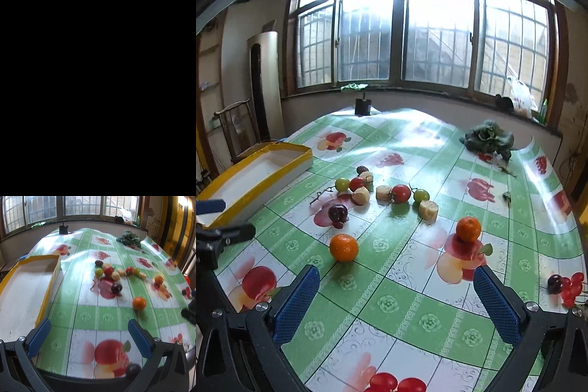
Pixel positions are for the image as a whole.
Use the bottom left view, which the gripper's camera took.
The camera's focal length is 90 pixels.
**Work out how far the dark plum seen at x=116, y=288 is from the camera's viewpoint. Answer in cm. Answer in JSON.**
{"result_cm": 23.0}

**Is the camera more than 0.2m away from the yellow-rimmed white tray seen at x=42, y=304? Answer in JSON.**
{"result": false}

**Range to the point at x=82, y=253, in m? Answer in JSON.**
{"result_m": 0.384}

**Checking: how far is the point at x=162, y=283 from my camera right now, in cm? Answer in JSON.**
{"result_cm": 30.7}

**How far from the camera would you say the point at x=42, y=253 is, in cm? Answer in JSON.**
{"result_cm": 32.6}

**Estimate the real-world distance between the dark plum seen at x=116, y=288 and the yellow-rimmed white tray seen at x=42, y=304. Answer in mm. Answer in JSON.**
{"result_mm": 172}

